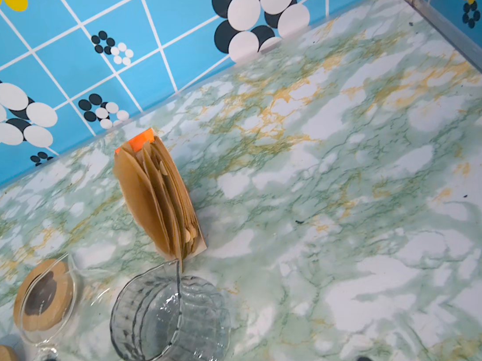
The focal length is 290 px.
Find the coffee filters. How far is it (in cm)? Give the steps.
Location: (156, 195)
Opposite edges: (129, 141), (187, 257)
Size in the image = √((187 − 129)² + (257 − 141)²) = 130 px
Real size ≈ 15.5 cm
Distance = focal length × real size ÷ size in the image = 290 × 15.5 ÷ 130 = 34.6 cm
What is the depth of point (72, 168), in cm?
59.0
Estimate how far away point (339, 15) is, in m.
0.478
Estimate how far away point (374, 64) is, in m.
0.403
